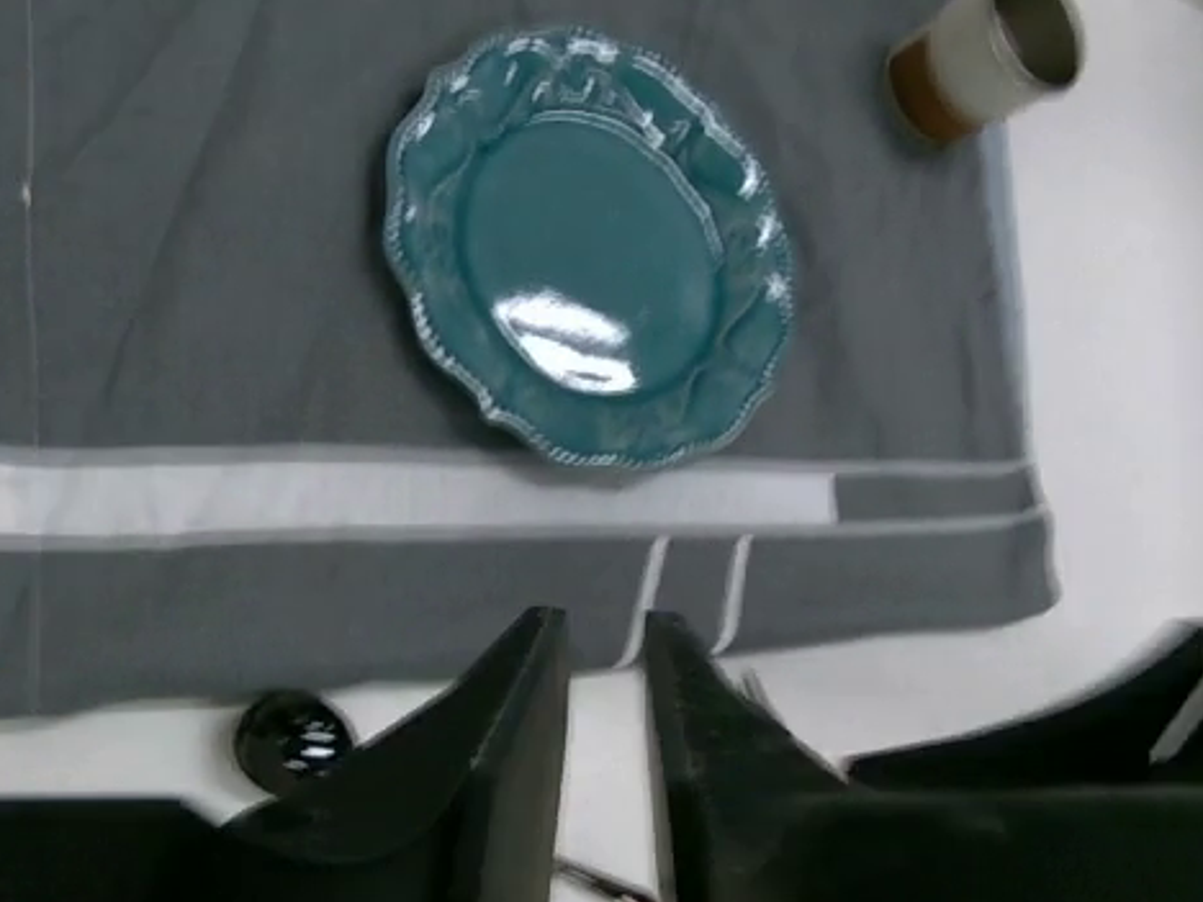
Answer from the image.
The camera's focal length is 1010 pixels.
1. What's the plate located at x=587, y=247's width?
a: 203 millimetres
b: 336 millimetres
a
2. What's the camera's distance to the plate located at x=587, y=247?
a: 726 millimetres
b: 457 millimetres
b
